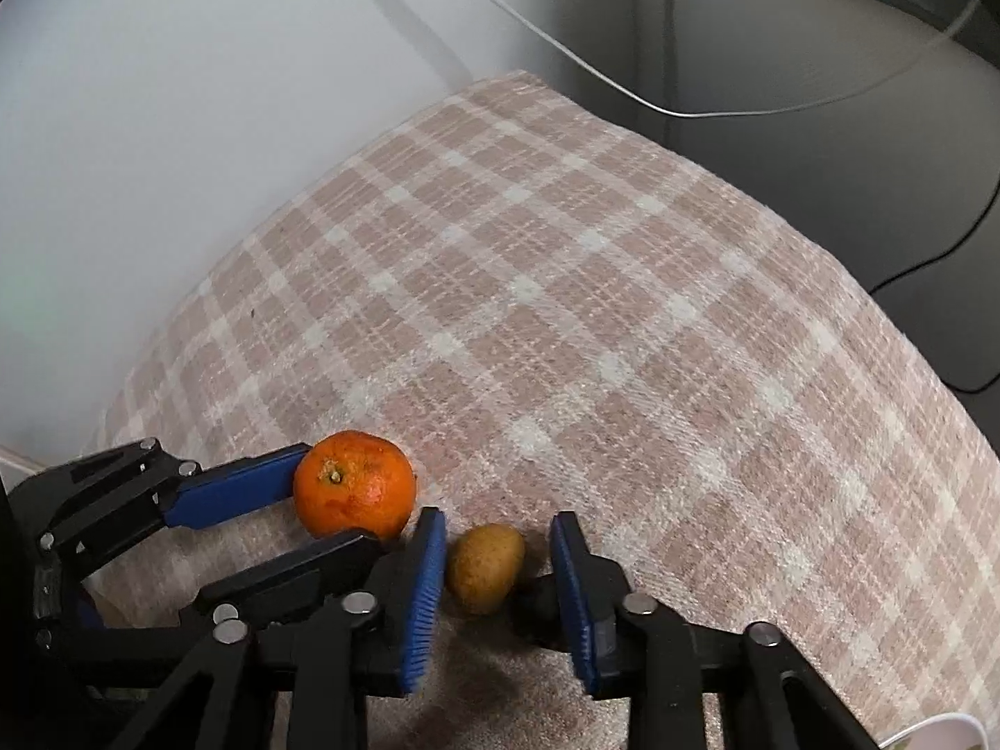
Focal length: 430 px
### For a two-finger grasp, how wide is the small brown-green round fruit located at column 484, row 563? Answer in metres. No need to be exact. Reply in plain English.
About 0.02 m.

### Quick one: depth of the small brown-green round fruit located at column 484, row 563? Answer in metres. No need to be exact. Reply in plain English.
0.11 m or so.

